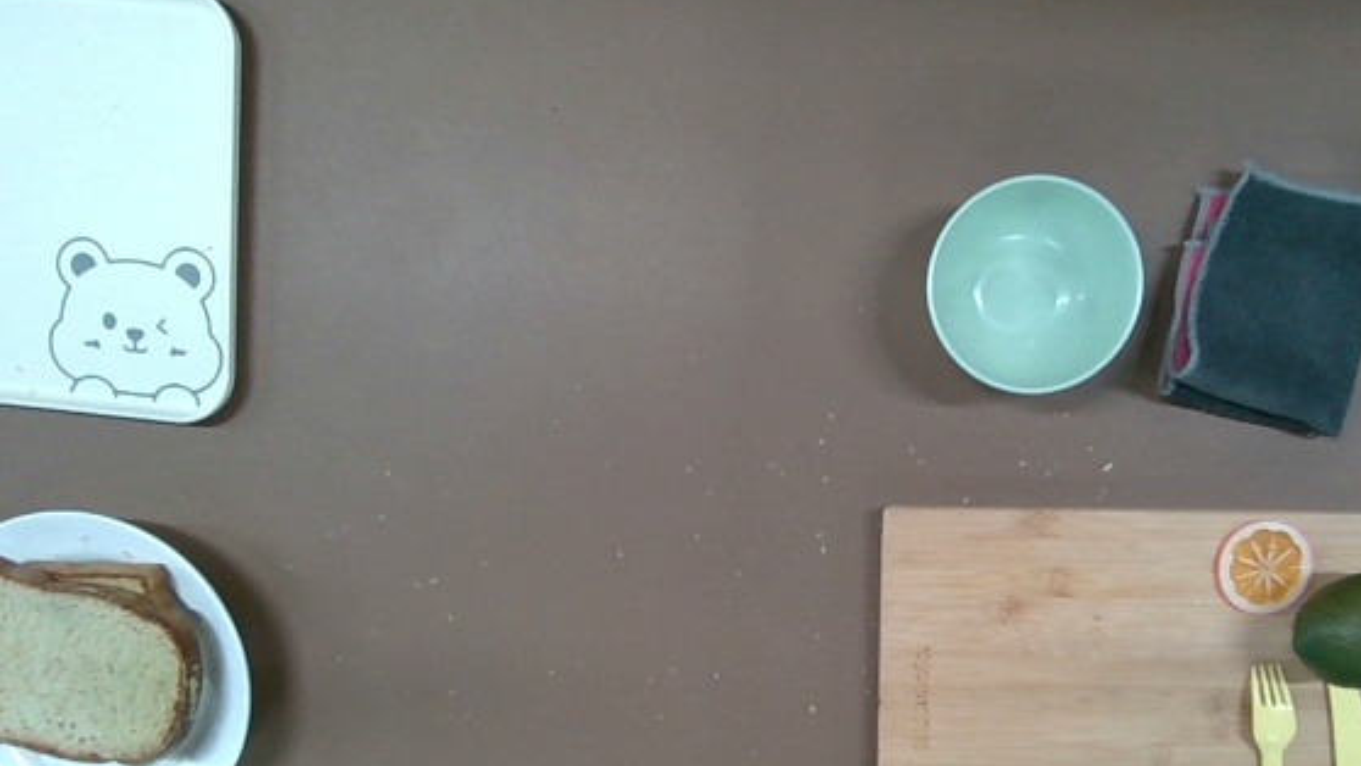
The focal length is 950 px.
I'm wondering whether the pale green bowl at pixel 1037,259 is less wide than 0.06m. no
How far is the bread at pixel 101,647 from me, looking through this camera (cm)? 57.8cm
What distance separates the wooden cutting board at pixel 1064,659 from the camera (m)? 0.590m
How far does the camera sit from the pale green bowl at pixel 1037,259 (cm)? 55.8cm
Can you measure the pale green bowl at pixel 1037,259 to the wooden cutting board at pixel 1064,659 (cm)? 24.5cm
